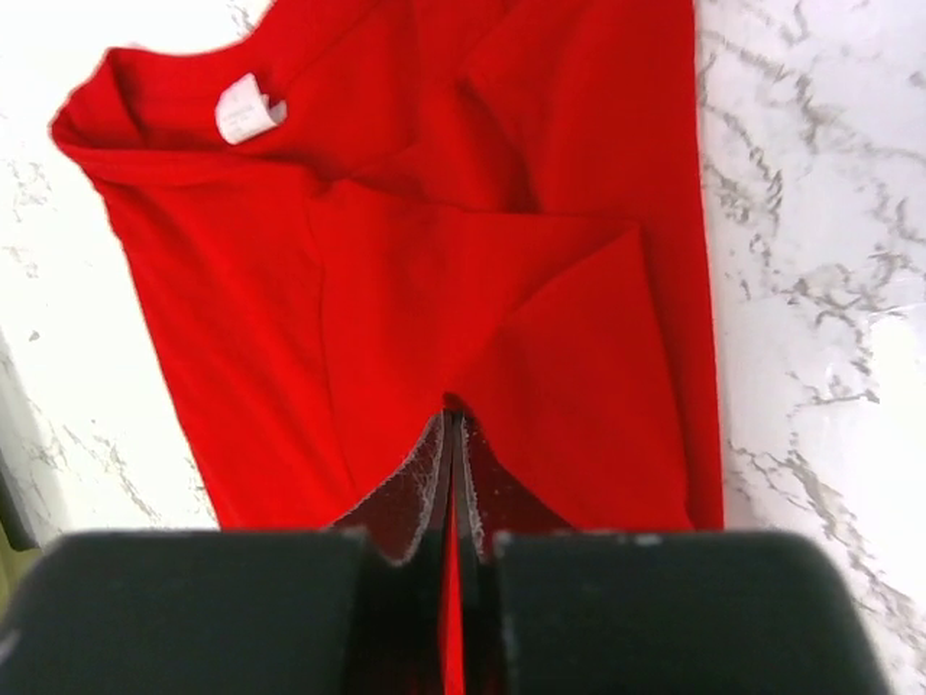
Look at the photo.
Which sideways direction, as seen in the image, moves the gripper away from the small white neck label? right
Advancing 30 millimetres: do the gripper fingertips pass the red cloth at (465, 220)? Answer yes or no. no
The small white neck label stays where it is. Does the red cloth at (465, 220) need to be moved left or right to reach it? left
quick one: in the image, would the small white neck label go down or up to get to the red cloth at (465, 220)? down
